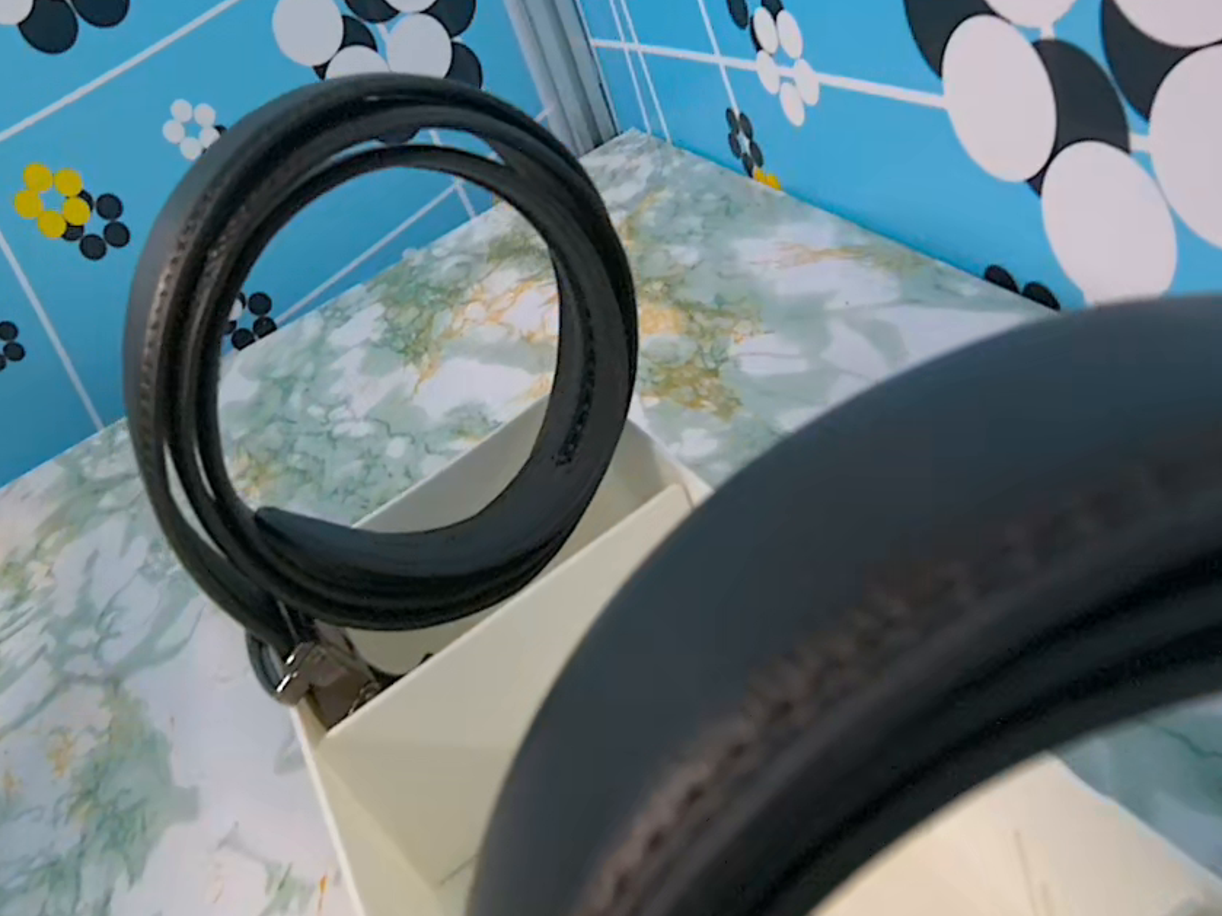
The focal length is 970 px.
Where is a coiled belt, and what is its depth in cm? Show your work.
Position in the image: (306, 578)
Edges: (147, 493), (609, 218)
Apparent span = sqrt((609 - 147)^2 + (493 - 218)^2) = 538 px
Real span ≈ 13.5 cm
Depth = focal length * real span / apparent span = 970 * 13.5 / 538 = 24.3 cm
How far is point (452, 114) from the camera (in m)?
0.233
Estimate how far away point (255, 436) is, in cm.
54.8
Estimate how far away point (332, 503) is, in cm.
46.6
